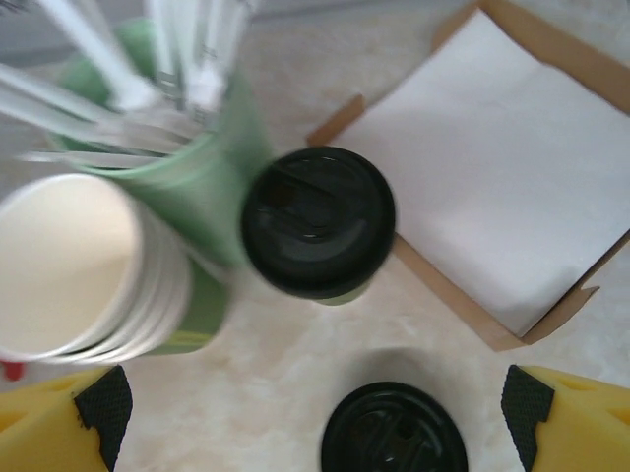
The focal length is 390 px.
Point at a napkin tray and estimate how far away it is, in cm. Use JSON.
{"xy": [492, 166], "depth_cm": 30.3}
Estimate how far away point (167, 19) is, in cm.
21.0
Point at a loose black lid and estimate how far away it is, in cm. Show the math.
Position in the image: (394, 433)
Endpoints: (326, 426), (456, 426)
Size in the image = 456 - 326 = 130 px
Actual size: about 8.1 cm
Distance = focal length * actual size / size in the image = 390 * 8.1 / 130 = 24.3 cm
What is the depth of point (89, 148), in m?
0.21
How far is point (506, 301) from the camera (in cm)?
26.4
